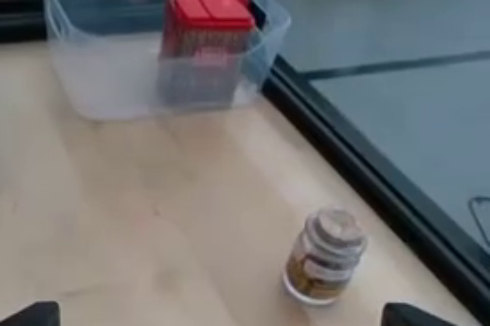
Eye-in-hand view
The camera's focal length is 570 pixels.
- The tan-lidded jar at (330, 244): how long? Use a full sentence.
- The span of the tan-lidded jar at (330, 244) along its longest direction is 6.6 centimetres.
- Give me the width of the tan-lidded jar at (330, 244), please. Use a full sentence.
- The tan-lidded jar at (330, 244) has a width of 4.0 centimetres.
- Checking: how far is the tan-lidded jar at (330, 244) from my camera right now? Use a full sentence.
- The distance from the camera to the tan-lidded jar at (330, 244) is 34.7 centimetres.
